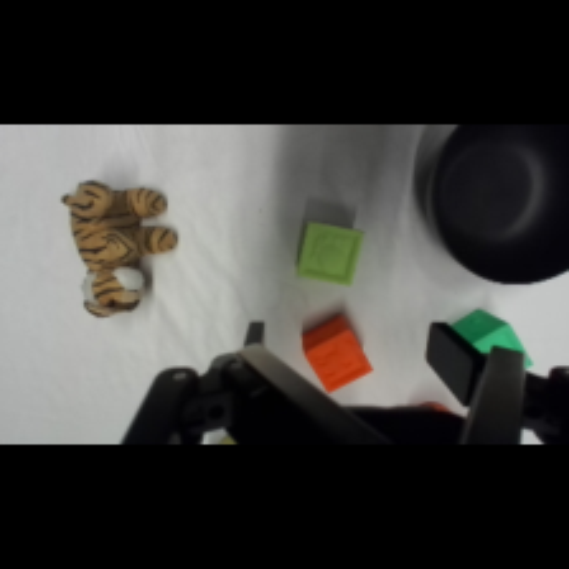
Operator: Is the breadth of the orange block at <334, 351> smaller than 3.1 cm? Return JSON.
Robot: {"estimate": false}
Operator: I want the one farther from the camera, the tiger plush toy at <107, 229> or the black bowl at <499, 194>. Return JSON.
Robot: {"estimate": "black bowl"}
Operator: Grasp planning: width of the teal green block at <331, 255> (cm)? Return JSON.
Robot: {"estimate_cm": 5.5}
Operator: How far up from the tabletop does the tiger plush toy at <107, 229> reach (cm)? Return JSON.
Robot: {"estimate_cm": 7.0}
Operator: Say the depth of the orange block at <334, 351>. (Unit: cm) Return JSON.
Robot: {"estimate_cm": 32.4}
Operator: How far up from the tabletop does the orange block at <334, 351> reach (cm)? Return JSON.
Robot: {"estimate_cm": 5.3}
